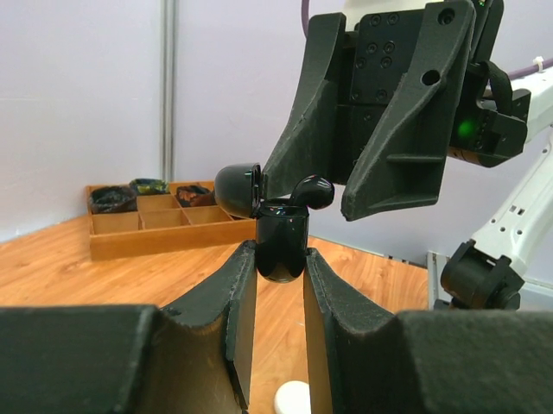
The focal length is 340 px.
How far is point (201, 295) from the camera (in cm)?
8.2
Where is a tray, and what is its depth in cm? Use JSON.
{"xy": [112, 237], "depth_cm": 56.5}
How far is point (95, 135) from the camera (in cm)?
73.7
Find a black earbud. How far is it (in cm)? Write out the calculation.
Location: (314, 191)
Endpoints: (294, 188), (333, 195)
Size in pixels = √((333 - 294)² + (195 - 188)²) = 40 px
Physical size ≈ 1.6 cm
Depth = focal length × physical size / size in pixels = 340 × 1.6 / 40 = 13.6 cm
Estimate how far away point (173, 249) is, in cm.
63.0
